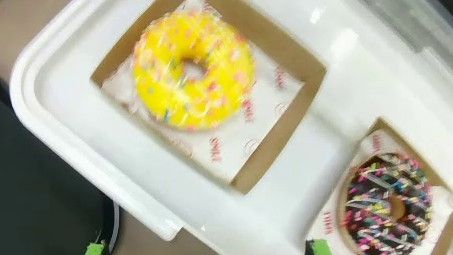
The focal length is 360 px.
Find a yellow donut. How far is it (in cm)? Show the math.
Location: (183, 101)
Edges: (133, 71), (253, 71)
Size in the image = 253 - 133 = 120 px
Actual size ≈ 9.0 cm
Depth = focal length · actual size / size in the image = 360 · 9.0 / 120 = 27.0 cm
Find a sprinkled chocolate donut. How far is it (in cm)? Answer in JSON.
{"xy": [391, 178], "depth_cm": 26.2}
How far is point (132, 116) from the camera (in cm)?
26.9
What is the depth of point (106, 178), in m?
0.254
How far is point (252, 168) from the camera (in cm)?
27.2
